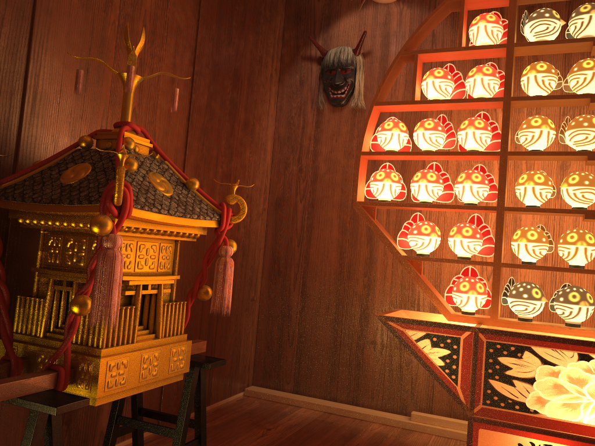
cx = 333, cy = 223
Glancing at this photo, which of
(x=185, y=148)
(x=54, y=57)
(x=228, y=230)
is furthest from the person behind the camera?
(x=228, y=230)

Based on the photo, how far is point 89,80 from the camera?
1857mm

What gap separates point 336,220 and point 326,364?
0.82m

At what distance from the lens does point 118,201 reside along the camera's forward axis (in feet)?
4.08

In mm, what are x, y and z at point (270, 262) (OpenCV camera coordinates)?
(-378, 235, 3079)

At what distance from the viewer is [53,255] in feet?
4.90

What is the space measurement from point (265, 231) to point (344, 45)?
1201mm

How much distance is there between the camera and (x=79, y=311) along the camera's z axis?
1.27 m

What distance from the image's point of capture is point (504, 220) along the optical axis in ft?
6.72

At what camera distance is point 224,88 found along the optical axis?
2635 mm

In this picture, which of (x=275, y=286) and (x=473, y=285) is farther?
(x=275, y=286)

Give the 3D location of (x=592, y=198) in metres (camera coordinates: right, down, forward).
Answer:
(0.97, -0.09, 1.92)

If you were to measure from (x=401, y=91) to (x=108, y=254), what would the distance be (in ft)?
6.69

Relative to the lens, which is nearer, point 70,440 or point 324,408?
point 70,440

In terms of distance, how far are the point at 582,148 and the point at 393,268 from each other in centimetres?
118

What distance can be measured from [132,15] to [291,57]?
125 cm

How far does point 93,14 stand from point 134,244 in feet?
3.09

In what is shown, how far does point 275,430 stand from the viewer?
2419 mm

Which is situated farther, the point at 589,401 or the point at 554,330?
the point at 554,330

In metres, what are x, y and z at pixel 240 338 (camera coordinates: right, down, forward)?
(-0.52, 0.66, 2.91)

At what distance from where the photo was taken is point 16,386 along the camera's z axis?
47.6 inches

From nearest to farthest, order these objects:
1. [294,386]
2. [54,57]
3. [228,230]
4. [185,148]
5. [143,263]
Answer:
1. [143,263]
2. [54,57]
3. [185,148]
4. [228,230]
5. [294,386]

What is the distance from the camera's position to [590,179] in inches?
75.4
